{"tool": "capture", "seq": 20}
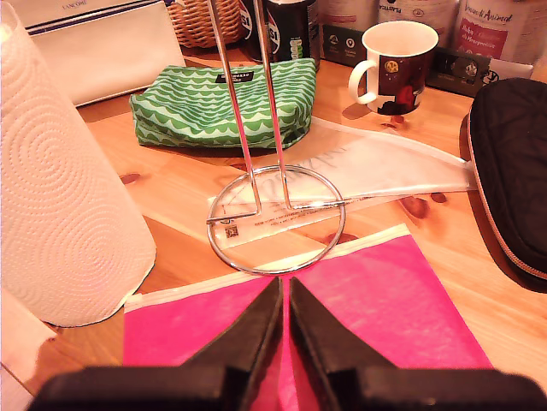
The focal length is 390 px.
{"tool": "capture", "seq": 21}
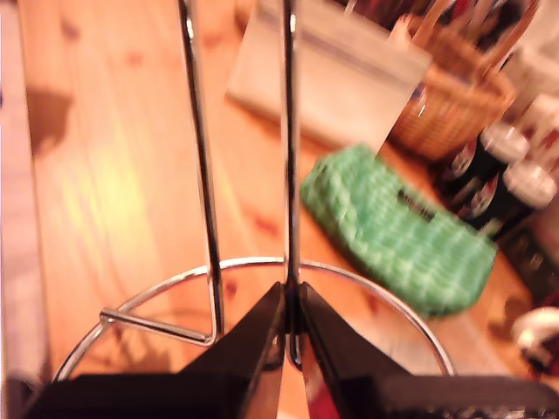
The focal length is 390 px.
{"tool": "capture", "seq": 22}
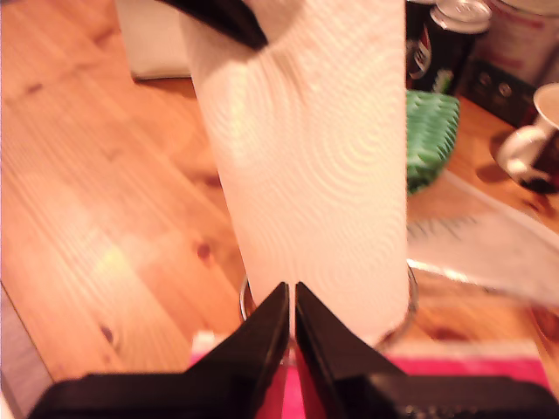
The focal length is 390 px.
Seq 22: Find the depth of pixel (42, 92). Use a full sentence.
Judging by eye, pixel (42, 92) is 486 millimeters from the camera.
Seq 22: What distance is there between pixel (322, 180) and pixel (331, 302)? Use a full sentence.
The 3D distance between pixel (322, 180) and pixel (331, 302) comes to 75 millimeters.
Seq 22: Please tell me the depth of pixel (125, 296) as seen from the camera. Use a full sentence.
The range from the camera to pixel (125, 296) is 319 millimeters.
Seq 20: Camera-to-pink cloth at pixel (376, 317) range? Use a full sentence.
The pink cloth at pixel (376, 317) lies at roughly 303 millimeters from the camera.
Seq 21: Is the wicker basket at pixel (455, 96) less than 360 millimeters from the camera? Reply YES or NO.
NO
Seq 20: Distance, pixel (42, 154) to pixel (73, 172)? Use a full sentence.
Taking depth into account, pixel (42, 154) and pixel (73, 172) are 25 millimeters apart.
